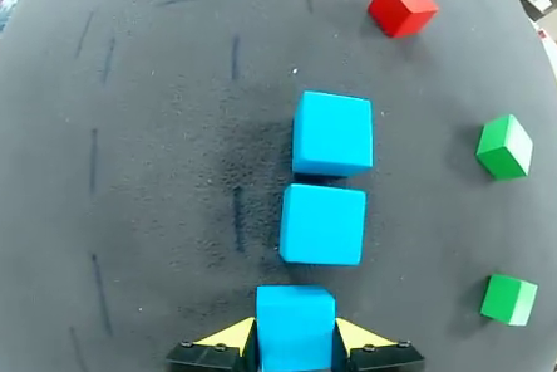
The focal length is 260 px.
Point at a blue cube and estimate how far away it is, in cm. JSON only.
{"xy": [323, 216], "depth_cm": 10.0}
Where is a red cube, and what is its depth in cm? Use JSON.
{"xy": [400, 8], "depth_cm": 10.9}
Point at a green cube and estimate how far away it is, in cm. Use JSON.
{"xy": [509, 298], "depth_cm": 12.4}
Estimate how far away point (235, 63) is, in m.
0.123
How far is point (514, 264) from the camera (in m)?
0.151
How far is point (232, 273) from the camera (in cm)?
12.4
